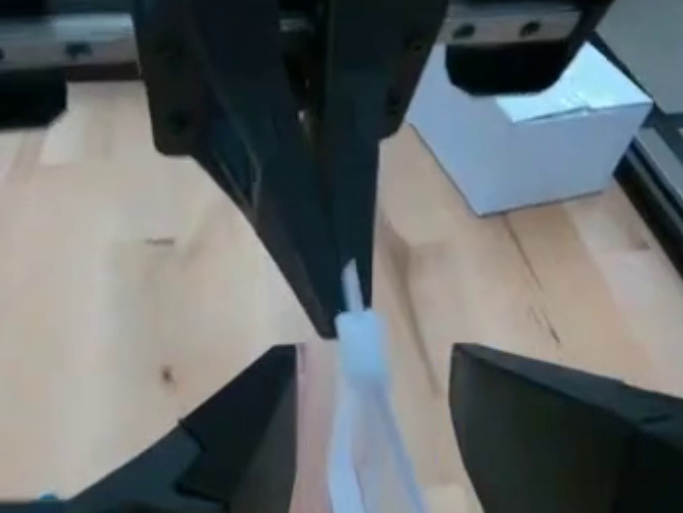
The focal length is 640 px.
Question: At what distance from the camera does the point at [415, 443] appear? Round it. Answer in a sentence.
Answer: The point at [415, 443] lies at roughly 31 cm from the camera.

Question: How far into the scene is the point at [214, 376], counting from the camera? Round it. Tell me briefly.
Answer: The depth at the point at [214, 376] is 33 cm.

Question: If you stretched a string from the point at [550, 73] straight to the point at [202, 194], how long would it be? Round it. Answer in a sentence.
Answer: The straight-line distance between the point at [550, 73] and the point at [202, 194] is 26 cm.

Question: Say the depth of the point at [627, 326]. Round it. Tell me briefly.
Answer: The depth at the point at [627, 326] is 38 cm.

